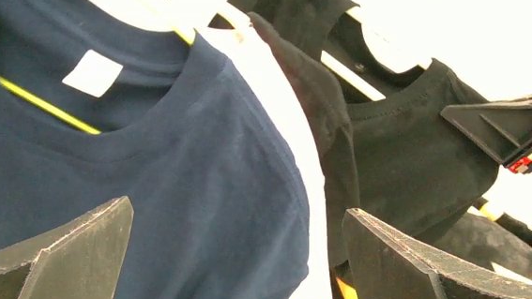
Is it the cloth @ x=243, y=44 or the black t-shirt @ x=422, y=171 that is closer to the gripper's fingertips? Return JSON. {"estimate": "cloth"}
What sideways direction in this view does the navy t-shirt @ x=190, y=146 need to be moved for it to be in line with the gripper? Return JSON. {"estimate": "right"}
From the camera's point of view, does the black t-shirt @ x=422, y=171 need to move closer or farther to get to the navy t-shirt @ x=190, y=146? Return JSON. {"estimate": "closer"}
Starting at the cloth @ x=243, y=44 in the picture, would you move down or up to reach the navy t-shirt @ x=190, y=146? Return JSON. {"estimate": "down"}
